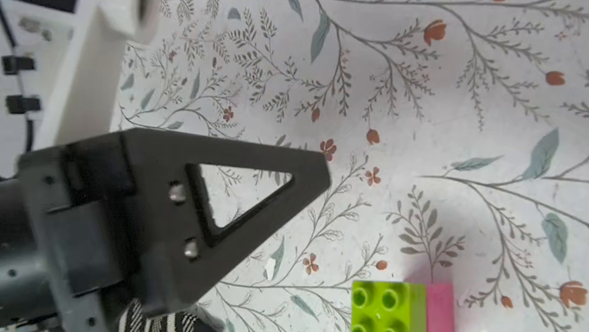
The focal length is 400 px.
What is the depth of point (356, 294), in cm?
19.8
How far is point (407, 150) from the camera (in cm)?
26.1
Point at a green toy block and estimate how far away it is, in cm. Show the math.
Position in the image: (390, 306)
Edge pixels: (352, 318), (425, 321)
Span in the image = sqrt((425 - 352)^2 + (321 - 318)^2) = 73 px
Physical span: about 3.5 cm
Distance from the camera = focal length * physical span / span in the image = 400 * 3.5 / 73 = 19.2 cm
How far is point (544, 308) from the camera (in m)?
0.20
